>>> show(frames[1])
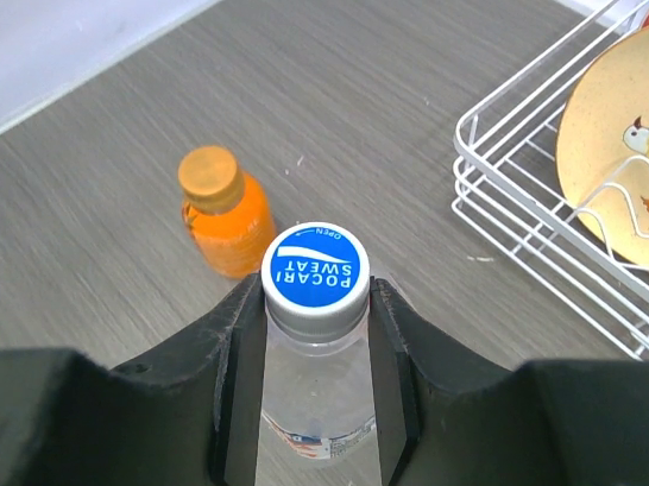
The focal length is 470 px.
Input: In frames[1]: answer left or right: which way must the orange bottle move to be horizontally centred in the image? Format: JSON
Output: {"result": "right"}
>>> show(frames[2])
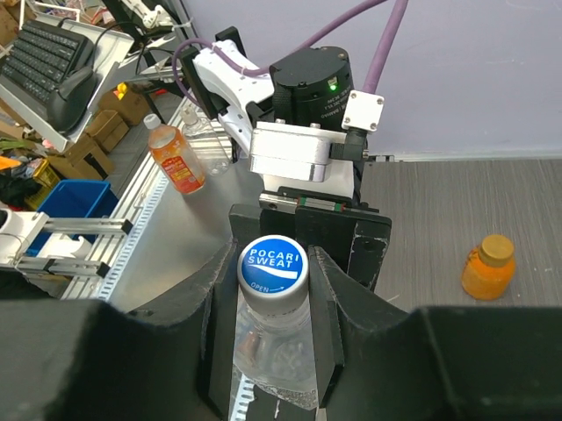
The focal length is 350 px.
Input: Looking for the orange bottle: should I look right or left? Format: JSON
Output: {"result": "right"}
